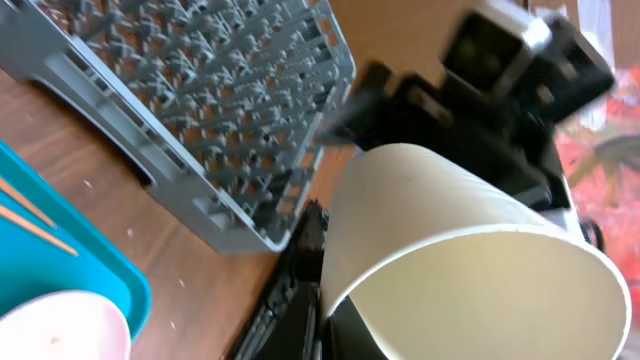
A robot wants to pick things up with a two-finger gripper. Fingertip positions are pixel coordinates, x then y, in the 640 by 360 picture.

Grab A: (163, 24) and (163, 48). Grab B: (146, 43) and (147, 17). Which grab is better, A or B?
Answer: B

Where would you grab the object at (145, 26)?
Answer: [[141, 15], [142, 41]]

